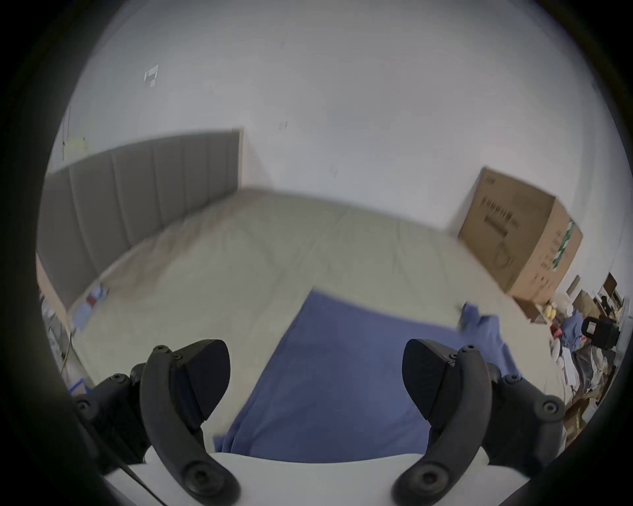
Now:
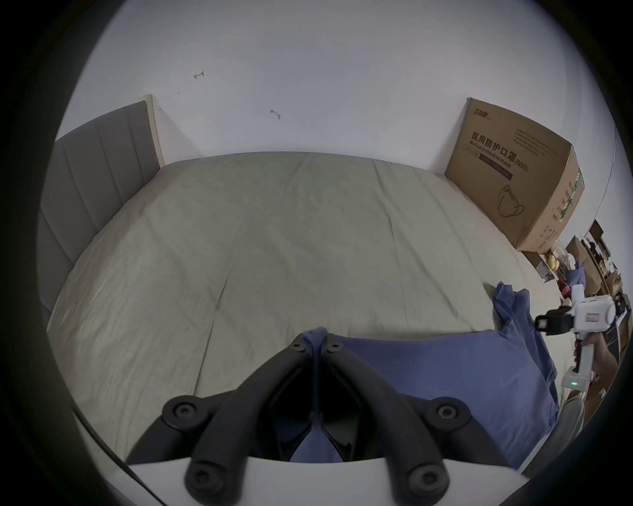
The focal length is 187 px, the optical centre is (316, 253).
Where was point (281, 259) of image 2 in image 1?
[326, 259]
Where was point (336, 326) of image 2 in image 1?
[350, 292]
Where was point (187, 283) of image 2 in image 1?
[271, 257]
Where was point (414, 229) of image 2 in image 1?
[411, 263]
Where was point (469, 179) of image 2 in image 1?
[475, 238]
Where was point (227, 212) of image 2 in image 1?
[297, 230]
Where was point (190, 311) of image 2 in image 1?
[272, 269]
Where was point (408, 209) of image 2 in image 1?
[412, 252]
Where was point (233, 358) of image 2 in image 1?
[294, 292]
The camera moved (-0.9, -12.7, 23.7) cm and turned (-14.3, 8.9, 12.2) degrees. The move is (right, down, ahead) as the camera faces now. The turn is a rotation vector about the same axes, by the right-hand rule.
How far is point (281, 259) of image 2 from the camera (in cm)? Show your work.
Match in image 1: (326, 259)
Lens distortion: small
Corrected for the turn = (326, 259) rotated by (14.3, -8.9, -12.2) degrees = (293, 213)
Disparity in y = 213 - 259 = -46 px
Pixels from centre = 213 - 253 = -40 px
Depth = (focal length · move down - pixels from centre · move ahead) / disparity = (187 · (-12.7) - (-40) · 23.7) / (-46) = (-2374.9 - (-948)) / (-46) = -1426.9 / (-46) = 31.0 cm
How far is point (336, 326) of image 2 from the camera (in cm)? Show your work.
Match in image 1: (350, 292)
Lens distortion: small
Corrected for the turn = (350, 292) rotated by (14.3, -8.9, -12.2) degrees = (323, 240)
Disparity in y = 240 - 326 = -86 px
Pixels from centre = 240 - 253 = -13 px
Depth = (focal length · move down - pixels from centre · move ahead) / disparity = (187 · (-12.7) - (-13) · 23.7) / (-86) = (-2374.9 - (-308.1)) / (-86) = -2066.8 / (-86) = 24.0 cm
